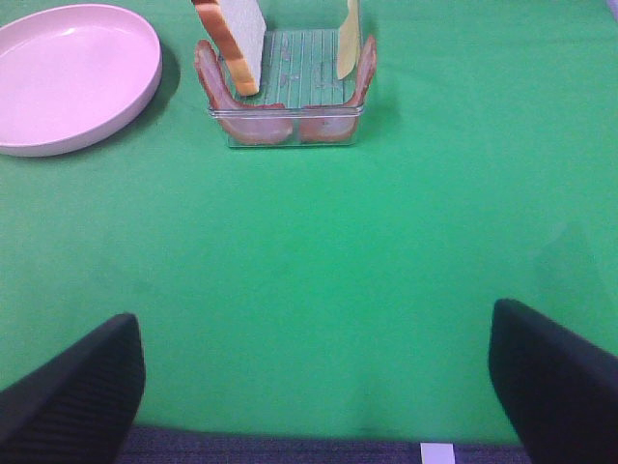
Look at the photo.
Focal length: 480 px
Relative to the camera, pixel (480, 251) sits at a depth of 36.7 cm.
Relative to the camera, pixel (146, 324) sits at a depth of 35.1 cm.
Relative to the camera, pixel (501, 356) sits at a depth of 11.4 cm.
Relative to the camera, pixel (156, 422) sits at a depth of 31.3 cm.
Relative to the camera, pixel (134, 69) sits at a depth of 49.8 cm.
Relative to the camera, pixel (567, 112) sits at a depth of 44.1 cm.
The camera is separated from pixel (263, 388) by 32.1 cm.
